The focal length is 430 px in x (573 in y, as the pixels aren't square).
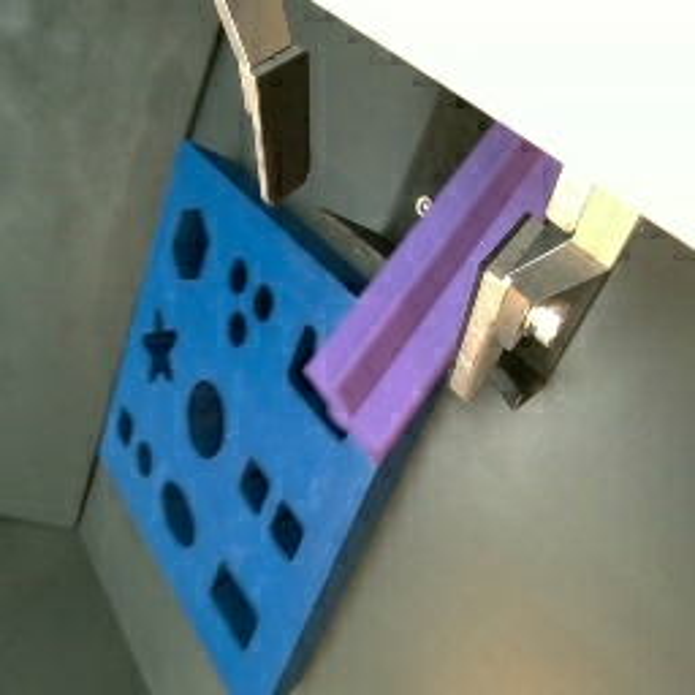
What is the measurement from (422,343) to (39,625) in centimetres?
48.2

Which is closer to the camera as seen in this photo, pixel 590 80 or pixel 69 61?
pixel 590 80

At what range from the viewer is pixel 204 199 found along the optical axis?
303mm

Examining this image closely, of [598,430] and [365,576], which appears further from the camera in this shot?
[365,576]

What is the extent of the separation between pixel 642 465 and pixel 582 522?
36 millimetres

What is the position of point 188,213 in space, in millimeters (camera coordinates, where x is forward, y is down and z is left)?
(320, -78, 114)

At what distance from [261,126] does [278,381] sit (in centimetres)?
14.2

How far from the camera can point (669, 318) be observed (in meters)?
0.201

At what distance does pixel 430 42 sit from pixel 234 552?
27.3 centimetres

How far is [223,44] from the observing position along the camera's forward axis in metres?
0.360

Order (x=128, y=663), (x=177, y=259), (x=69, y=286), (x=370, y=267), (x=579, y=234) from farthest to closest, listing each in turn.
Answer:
(x=128, y=663)
(x=69, y=286)
(x=177, y=259)
(x=370, y=267)
(x=579, y=234)

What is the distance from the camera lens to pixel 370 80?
0.936 ft

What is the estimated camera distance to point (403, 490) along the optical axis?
27.7cm

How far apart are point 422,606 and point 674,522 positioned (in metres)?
0.142

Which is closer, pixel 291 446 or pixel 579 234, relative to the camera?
pixel 579 234

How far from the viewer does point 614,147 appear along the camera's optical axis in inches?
2.54

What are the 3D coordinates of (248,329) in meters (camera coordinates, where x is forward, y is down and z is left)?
(0.281, -0.010, 0.060)

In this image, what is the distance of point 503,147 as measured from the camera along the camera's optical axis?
17.9cm

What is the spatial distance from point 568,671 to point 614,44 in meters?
0.246

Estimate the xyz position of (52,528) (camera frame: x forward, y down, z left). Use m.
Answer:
(0.497, 0.157, 0.338)

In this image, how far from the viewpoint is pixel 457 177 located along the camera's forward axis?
18.4 cm

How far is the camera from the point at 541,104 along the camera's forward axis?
0.070 metres

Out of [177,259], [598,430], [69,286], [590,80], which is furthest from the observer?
[69,286]
